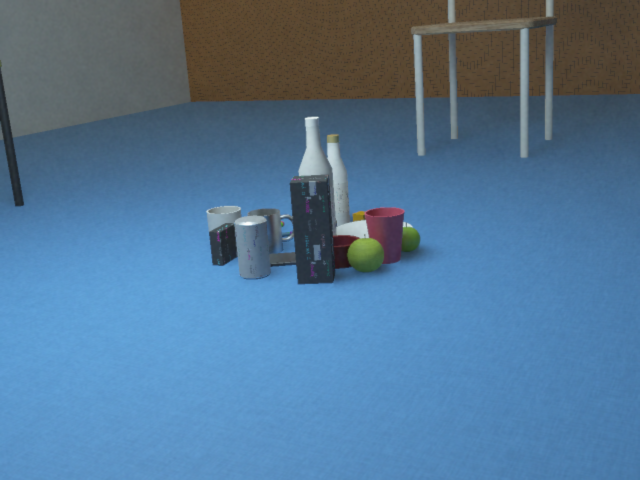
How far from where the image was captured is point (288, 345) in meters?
1.296

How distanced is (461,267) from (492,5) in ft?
10.858

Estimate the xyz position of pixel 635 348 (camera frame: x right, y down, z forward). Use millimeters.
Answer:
(475, 163, 1195)

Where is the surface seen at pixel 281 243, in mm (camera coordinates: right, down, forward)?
(-88, 8, 1823)

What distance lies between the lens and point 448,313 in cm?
138.5

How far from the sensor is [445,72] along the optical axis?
477.6 centimetres

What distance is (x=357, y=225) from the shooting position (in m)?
1.940

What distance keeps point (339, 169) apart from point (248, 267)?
44.4 centimetres

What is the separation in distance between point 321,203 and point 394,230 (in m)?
0.199

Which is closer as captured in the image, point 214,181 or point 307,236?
point 307,236

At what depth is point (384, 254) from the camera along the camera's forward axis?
65.94 inches

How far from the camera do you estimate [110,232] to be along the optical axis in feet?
6.942

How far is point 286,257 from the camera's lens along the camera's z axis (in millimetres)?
1751

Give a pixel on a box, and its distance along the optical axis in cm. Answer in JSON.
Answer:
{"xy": [223, 244], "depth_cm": 174.6}

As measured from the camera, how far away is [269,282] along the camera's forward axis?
161.7 cm

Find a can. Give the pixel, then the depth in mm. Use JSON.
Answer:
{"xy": [252, 247], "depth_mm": 1619}

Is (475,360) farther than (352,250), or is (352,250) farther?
(352,250)

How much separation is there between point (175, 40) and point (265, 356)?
4.623 m

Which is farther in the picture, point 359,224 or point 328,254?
point 359,224
